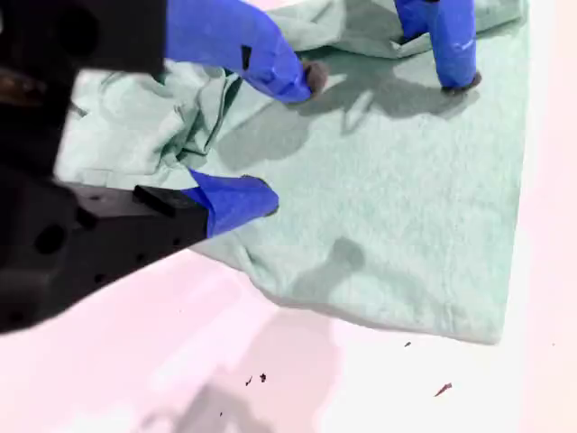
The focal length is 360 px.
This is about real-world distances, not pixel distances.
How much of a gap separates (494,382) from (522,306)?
0.94 inches

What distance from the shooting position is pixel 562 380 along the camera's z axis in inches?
3.77

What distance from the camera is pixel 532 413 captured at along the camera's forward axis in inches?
3.84

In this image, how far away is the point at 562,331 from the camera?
98 mm

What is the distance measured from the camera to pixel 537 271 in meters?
0.10

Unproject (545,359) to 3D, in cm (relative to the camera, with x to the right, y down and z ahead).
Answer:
(7.1, 3.9, 9.9)

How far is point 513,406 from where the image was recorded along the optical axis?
0.10 m

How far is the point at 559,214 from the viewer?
0.10m

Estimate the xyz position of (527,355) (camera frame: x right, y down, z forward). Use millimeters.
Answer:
(68, 39, 101)

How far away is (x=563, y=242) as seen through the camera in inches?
4.05

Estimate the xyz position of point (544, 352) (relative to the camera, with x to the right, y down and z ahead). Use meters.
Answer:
(0.072, 0.037, 0.099)

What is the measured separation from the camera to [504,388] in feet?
0.33

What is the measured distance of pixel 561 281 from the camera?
10.1cm
